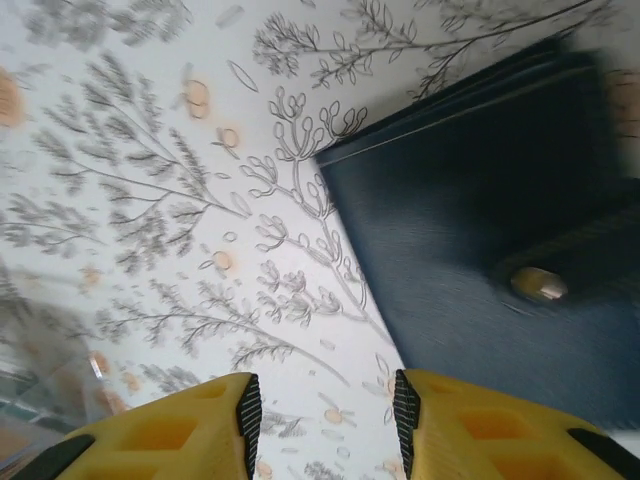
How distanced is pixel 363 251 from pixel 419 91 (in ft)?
0.185

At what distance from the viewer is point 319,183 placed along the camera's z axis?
0.455ft

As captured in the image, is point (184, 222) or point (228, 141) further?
point (184, 222)

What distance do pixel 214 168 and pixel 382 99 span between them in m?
0.072

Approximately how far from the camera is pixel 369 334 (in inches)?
6.15

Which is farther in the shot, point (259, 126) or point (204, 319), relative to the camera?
point (204, 319)

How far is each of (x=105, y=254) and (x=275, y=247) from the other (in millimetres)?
106

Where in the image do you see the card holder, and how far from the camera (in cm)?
(460, 191), 11.3 cm

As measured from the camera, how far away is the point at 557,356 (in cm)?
11.9

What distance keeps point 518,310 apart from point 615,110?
6.0 centimetres

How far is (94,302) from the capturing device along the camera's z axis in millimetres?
227

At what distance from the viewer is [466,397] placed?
73 mm

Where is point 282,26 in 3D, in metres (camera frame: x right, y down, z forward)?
(-0.013, -0.067, 0.122)

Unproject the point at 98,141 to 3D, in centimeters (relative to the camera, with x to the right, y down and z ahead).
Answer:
(-10.1, -4.4, 17.5)

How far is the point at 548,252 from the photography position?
0.108m

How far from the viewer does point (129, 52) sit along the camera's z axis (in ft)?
0.489

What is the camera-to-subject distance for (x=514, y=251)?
112mm

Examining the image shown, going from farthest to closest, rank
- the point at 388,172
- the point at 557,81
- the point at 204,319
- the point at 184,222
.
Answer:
the point at 204,319
the point at 184,222
the point at 388,172
the point at 557,81
